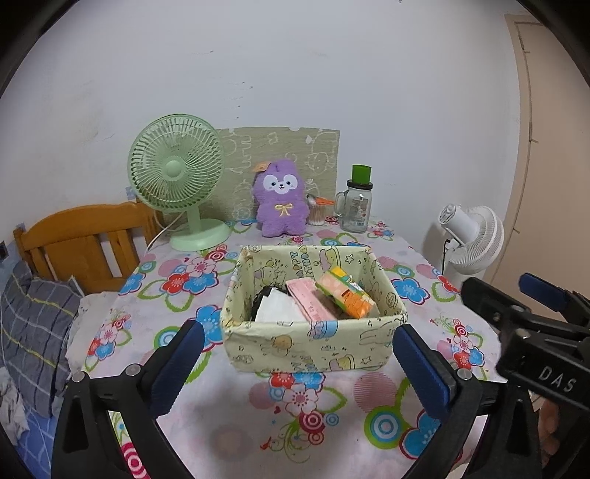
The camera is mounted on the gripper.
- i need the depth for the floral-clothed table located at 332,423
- Roughly 19.7 centimetres from the viewpoint.
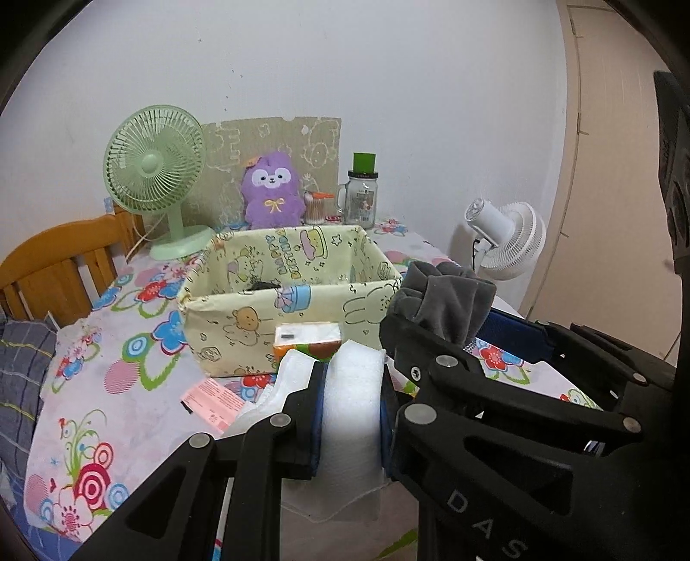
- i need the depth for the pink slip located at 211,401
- Roughly 20.5 centimetres from the viewpoint.
